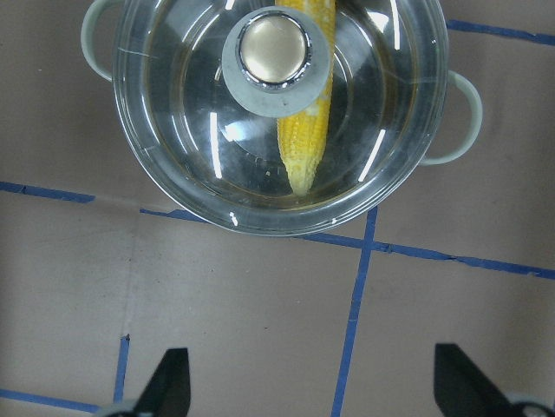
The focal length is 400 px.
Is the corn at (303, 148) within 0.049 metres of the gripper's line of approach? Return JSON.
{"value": false}

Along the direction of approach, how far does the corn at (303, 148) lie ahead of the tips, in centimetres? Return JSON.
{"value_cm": 18.9}

